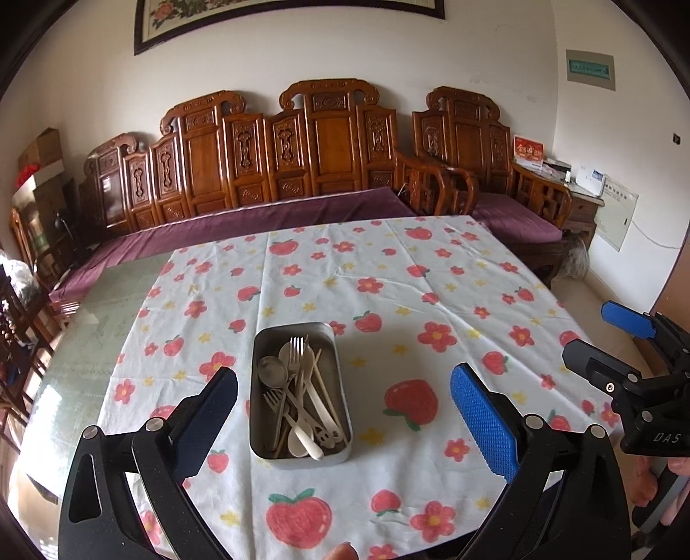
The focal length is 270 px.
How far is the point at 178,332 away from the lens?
18.45 inches

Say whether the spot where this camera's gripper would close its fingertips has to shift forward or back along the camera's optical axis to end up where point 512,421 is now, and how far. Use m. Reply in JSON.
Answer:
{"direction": "back", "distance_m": 0.062}

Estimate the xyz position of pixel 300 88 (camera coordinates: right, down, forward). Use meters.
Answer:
(-0.228, -1.055, 1.054)

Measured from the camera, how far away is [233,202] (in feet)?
4.230

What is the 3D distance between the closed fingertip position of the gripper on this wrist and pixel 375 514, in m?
0.253

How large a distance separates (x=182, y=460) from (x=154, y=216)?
166.3cm

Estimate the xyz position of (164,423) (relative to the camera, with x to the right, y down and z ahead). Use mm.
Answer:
(-59, 43, 65)

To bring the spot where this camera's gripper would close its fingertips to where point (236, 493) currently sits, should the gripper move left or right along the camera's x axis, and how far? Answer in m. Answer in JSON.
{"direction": "left", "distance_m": 0.139}

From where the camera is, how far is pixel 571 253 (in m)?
1.298

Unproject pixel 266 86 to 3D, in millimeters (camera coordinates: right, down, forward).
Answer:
(-416, -1098, 1045)

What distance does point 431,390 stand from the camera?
36.6 cm

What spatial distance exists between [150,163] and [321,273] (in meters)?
1.375

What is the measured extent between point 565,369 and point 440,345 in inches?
10.45

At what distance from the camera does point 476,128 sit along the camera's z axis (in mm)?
1236

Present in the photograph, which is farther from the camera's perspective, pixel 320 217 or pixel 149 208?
pixel 149 208

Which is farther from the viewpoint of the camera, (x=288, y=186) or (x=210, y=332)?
(x=288, y=186)

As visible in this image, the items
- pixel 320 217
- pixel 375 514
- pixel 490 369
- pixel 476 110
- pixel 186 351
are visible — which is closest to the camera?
pixel 375 514

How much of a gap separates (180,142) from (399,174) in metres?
1.235

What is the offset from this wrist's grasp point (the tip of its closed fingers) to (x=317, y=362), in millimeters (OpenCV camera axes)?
(-43, 76, 285)

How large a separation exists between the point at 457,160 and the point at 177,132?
5.301ft

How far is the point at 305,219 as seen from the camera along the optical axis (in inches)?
43.13

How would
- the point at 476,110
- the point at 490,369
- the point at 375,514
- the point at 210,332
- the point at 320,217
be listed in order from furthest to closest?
1. the point at 476,110
2. the point at 320,217
3. the point at 210,332
4. the point at 490,369
5. the point at 375,514

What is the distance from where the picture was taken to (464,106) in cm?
116.7

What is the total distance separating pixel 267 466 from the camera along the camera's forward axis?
11.11 inches

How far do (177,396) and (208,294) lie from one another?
266mm

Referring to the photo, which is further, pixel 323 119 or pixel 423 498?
pixel 323 119

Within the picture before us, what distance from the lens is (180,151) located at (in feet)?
3.626
